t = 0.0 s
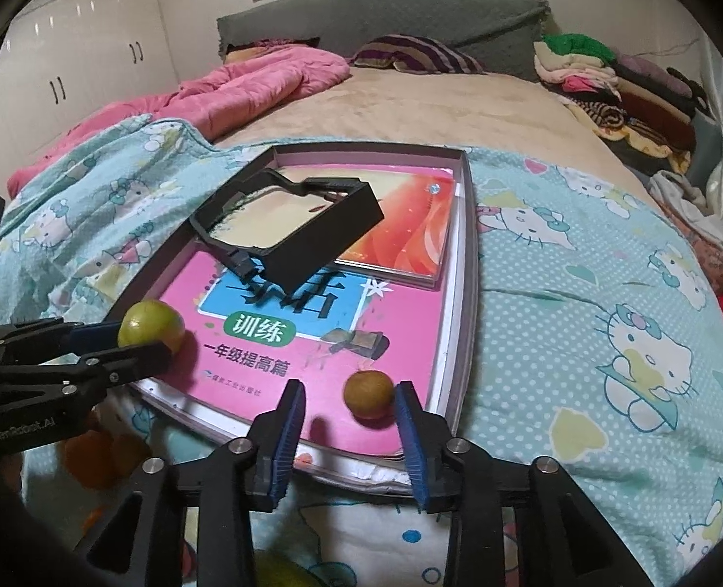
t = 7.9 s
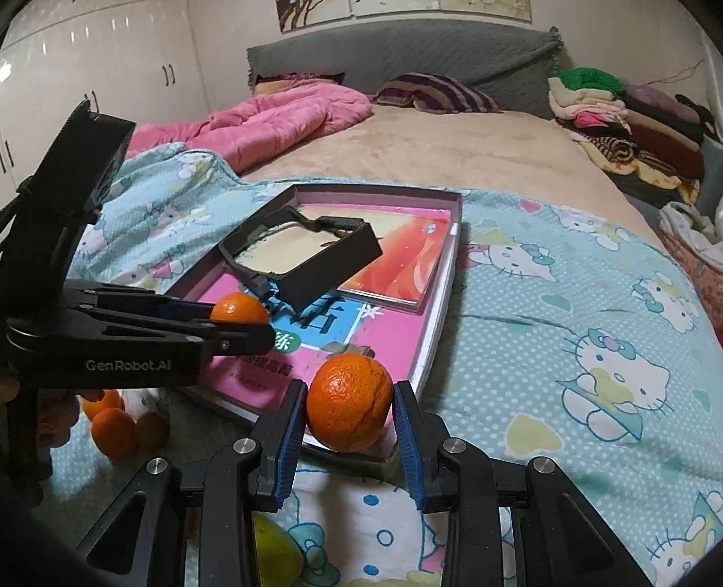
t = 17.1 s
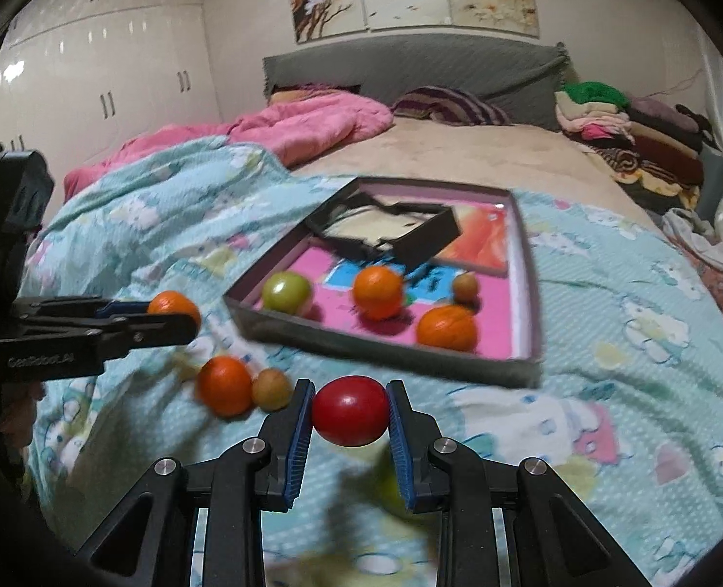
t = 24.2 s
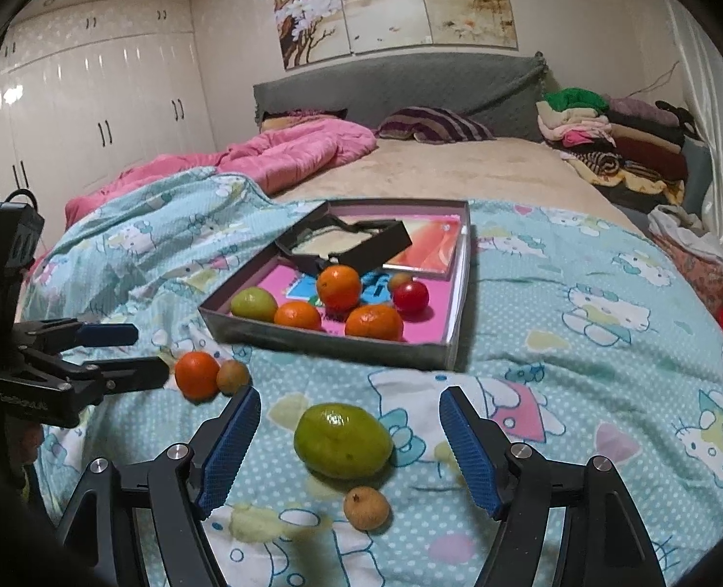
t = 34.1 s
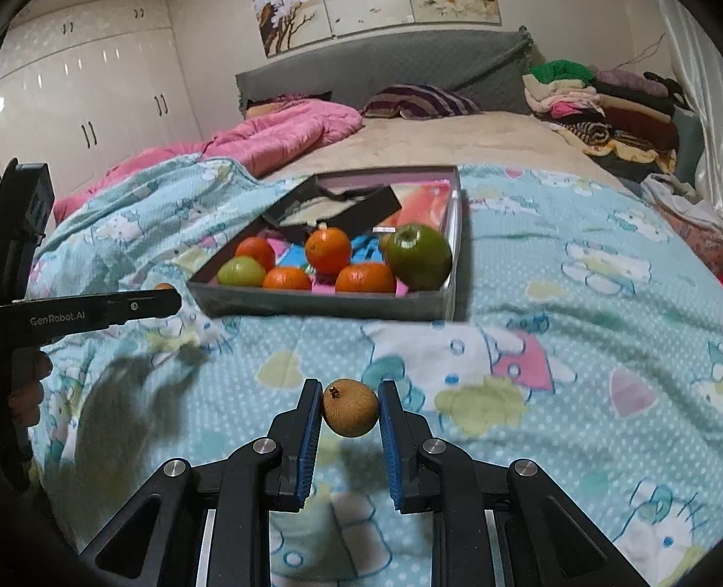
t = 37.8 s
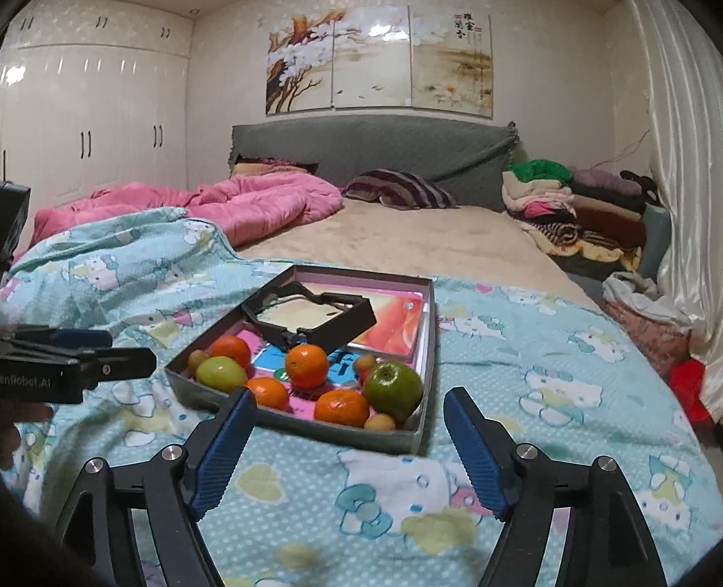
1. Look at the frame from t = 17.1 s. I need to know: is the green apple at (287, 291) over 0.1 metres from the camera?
Yes
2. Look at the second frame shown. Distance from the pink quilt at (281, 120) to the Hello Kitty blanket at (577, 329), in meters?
0.839 metres
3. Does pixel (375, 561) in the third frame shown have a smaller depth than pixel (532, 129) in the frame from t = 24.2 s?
Yes
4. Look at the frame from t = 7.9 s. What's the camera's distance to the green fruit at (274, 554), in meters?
0.088 metres
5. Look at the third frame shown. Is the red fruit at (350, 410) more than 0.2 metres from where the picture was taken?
No
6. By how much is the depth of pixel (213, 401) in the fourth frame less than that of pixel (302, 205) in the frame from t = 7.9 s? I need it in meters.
0.189 metres
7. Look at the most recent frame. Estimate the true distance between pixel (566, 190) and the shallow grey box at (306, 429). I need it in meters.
1.743 metres
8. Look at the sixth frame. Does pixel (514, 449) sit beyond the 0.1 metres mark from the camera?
No
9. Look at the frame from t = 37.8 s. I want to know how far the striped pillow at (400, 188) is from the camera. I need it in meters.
1.478 metres
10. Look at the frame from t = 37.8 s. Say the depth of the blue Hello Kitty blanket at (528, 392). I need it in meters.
0.243 metres
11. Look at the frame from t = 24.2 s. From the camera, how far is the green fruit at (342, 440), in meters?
0.135 metres
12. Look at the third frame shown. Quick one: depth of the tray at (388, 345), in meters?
0.167 metres
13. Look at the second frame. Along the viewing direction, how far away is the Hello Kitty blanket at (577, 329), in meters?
0.187 metres
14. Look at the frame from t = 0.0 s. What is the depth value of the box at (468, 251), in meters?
0.183 metres
